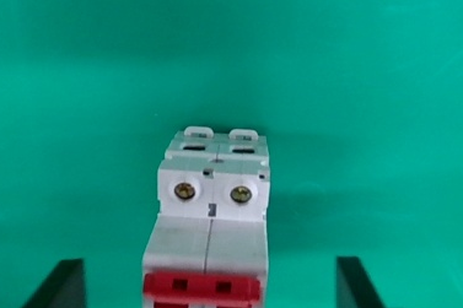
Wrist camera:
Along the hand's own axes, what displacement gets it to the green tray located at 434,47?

3.3 in right / 3.0 in up / 0.8 in forward

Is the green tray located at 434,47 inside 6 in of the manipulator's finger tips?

yes

